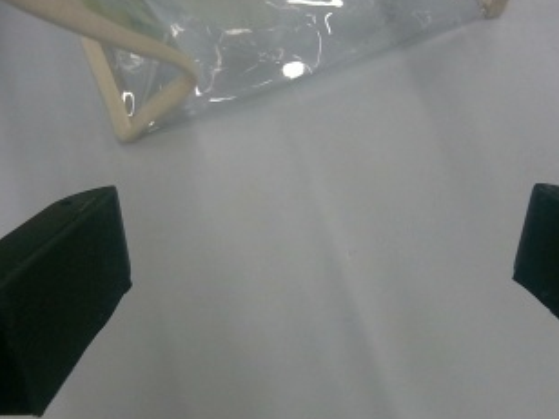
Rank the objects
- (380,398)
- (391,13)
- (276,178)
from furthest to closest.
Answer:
(391,13) → (276,178) → (380,398)

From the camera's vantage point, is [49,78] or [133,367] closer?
[133,367]

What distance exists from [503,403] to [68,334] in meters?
0.211

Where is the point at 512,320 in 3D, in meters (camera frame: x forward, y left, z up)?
(0.205, -0.125, -0.059)

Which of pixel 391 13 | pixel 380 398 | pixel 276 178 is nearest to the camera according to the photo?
pixel 380 398

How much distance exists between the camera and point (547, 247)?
0.257 feet

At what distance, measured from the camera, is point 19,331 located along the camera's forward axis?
0.059 m

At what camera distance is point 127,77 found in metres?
0.239

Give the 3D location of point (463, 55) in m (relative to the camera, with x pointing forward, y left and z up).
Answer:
(0.240, -0.115, 0.096)

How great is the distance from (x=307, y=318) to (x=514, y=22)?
0.738 ft

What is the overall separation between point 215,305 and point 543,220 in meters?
0.167

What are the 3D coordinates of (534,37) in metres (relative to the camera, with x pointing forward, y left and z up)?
(0.240, -0.161, 0.109)

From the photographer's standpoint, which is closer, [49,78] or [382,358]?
[382,358]

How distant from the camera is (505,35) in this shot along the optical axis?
0.792 ft

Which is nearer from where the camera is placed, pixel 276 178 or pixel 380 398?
pixel 380 398

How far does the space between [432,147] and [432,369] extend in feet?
0.401

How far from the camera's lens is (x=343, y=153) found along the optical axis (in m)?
0.229

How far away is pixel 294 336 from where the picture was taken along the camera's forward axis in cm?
20.7

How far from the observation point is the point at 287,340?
20.7 centimetres

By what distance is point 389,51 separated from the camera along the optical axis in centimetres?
24.2

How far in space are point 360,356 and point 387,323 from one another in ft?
0.073

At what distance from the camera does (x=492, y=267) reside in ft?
0.695

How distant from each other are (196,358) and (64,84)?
18.2cm
